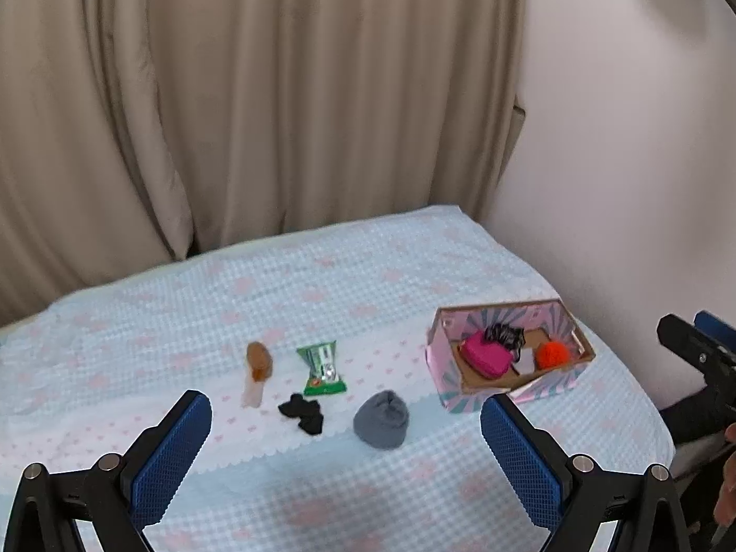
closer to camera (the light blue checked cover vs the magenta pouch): light blue checked cover
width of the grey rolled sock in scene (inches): 4
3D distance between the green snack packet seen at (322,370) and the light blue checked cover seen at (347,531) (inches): 11
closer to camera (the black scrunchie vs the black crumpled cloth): black crumpled cloth
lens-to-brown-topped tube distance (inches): 22
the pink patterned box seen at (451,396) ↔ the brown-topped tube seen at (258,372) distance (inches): 14
